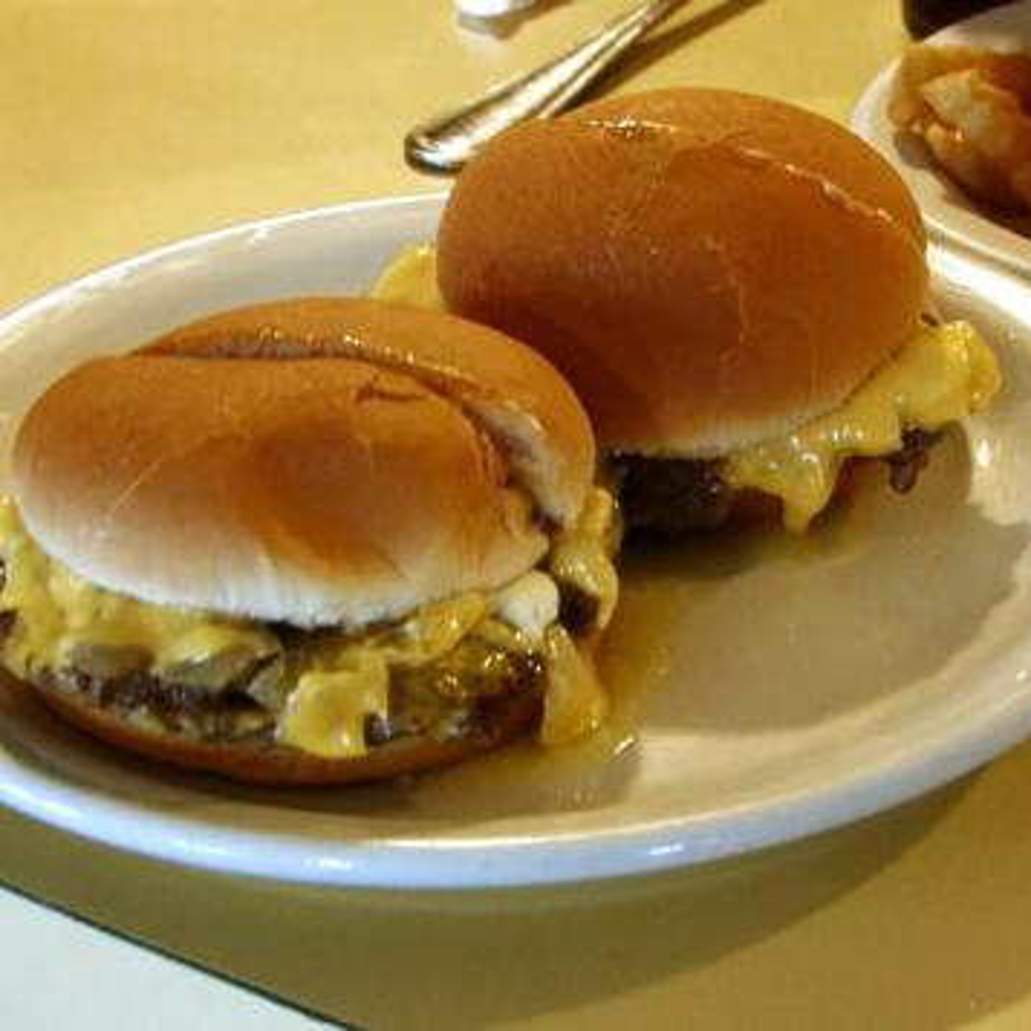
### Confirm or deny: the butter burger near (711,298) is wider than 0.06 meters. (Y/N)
Y

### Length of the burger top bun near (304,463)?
0.106 meters

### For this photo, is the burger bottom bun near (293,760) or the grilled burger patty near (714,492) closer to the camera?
The burger bottom bun

